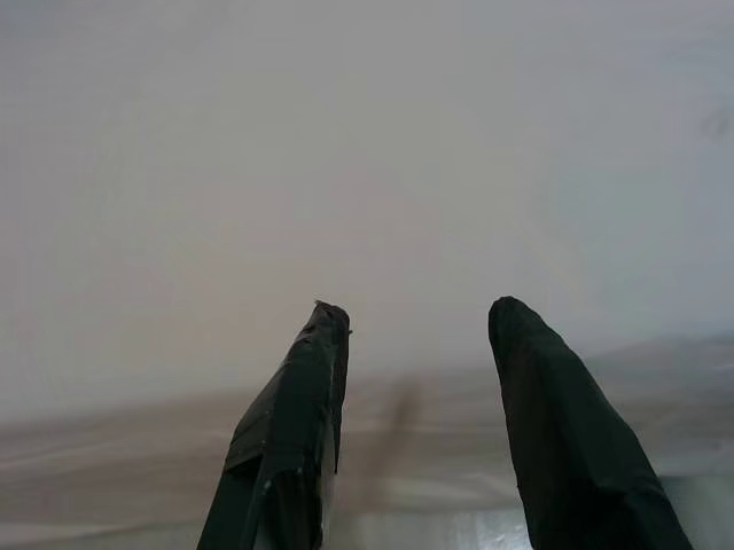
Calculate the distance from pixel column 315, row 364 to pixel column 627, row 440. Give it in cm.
5 cm

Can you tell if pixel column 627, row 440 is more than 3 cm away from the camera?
yes

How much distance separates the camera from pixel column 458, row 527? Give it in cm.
56 cm

